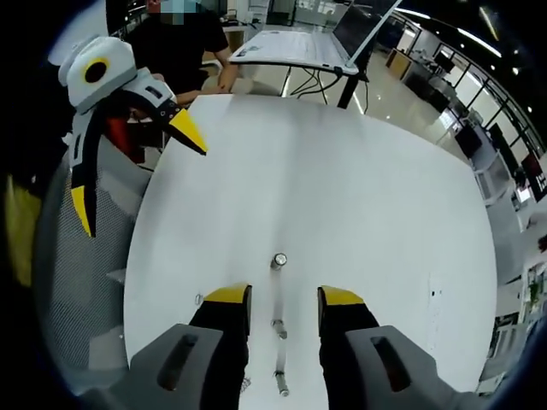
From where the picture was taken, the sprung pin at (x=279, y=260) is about 200 mm away.
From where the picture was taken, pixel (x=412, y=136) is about 453 mm away.
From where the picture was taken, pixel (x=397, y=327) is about 220 mm away.
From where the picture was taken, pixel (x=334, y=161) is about 343 mm away.
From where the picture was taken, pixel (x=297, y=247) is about 264 mm away.
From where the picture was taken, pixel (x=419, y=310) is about 234 mm away.
